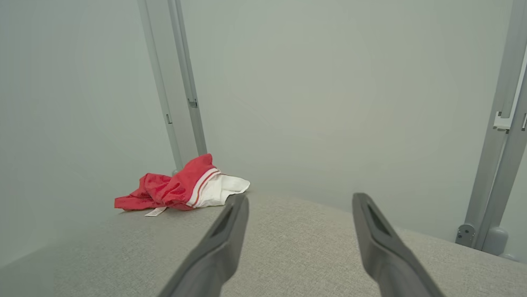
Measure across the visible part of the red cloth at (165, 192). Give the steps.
Actual size ~ 17.0 cm
Edge pixels: (119, 208), (208, 178)
Size in the image = sqrt((208 - 119)**2 + (208 - 178)**2) = 94 px
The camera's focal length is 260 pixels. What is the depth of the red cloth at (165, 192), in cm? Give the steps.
Depth = focal length * actual size / size in the image = 260 * 17.0 / 94 = 47.0 cm
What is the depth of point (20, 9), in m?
0.561
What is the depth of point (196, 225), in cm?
40.6
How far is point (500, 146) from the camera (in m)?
0.493
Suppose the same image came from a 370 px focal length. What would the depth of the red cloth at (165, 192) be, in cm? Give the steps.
Depth = focal length * actual size / size in the image = 370 * 17.0 / 94 = 66.9 cm
